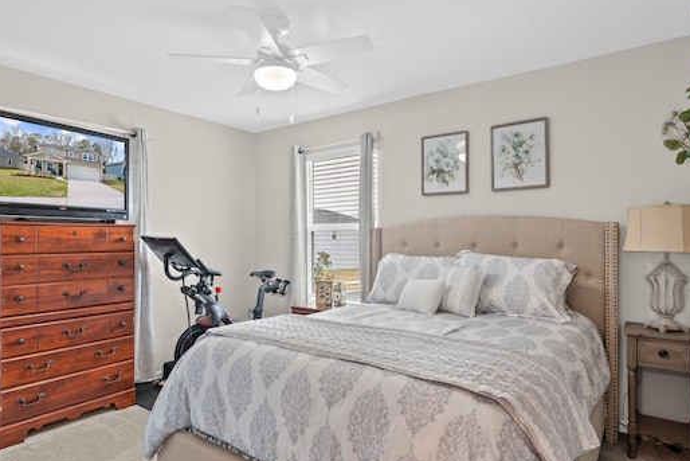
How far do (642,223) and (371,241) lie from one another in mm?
2183

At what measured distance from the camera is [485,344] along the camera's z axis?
207 cm

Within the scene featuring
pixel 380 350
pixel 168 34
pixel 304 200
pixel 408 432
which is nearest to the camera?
pixel 408 432

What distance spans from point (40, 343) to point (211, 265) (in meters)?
2.01

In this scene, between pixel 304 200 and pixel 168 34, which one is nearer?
pixel 168 34

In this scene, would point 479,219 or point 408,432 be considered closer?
point 408,432

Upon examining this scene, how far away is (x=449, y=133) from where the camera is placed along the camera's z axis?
391 centimetres

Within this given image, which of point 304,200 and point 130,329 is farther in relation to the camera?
point 304,200

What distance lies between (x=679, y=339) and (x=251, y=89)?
10.2ft

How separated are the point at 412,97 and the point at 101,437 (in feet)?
12.4

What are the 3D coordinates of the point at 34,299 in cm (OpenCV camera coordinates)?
(-221, 49, 291)

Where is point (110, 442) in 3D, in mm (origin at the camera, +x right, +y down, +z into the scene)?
(-1603, 1450, 2809)

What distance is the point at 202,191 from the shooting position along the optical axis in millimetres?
4674

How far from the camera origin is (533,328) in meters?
2.52

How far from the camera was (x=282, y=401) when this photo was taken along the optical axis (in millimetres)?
1763

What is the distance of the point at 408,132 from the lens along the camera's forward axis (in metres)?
4.15

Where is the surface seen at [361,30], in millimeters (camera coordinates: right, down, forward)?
(102, -1292, 2810)

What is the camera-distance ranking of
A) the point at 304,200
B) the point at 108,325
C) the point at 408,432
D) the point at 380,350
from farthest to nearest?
the point at 304,200, the point at 108,325, the point at 380,350, the point at 408,432

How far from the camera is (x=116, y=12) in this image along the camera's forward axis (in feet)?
8.24

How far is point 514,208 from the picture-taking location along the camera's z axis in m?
3.59

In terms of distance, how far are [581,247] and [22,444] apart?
163 inches

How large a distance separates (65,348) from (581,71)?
4.37 m

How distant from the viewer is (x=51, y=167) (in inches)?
129
